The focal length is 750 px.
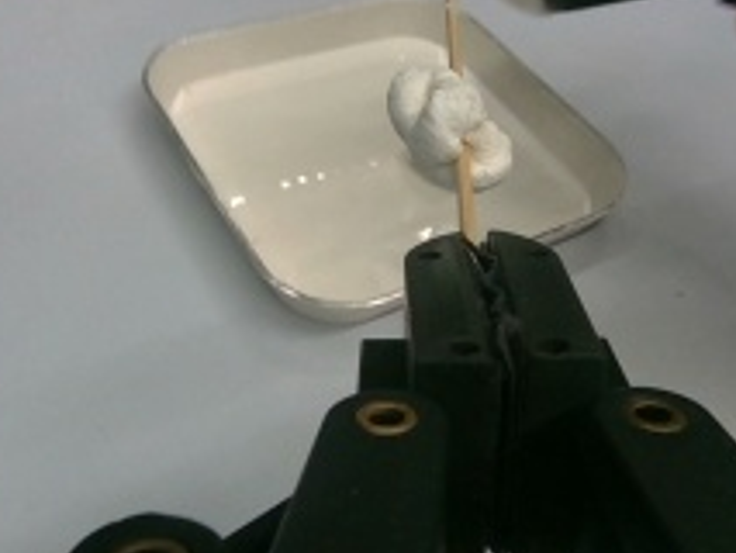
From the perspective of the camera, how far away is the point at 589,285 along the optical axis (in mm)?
268

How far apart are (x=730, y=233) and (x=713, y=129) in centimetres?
6.9

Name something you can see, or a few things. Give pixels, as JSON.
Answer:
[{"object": "thin wooden skewer", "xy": [468, 195]}]

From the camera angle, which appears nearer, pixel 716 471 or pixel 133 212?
pixel 716 471

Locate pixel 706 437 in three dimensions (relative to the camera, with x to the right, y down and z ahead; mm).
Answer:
(31, 15, 68)

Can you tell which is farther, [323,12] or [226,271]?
[323,12]

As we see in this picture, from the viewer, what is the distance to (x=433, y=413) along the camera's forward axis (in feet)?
0.237

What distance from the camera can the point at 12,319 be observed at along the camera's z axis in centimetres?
23.3

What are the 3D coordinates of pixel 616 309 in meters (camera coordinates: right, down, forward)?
(0.088, 0.012, 0.262)

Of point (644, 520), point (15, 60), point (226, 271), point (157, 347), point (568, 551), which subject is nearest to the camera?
point (644, 520)

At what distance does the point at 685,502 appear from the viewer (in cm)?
5.9

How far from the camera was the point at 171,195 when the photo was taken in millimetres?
274

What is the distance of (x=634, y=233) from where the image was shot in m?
0.288

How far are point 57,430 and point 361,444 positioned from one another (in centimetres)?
16.9

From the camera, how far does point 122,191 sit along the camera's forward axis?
273 mm

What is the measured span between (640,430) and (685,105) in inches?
12.64

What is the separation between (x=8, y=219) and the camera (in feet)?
0.848

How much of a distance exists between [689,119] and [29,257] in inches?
11.18
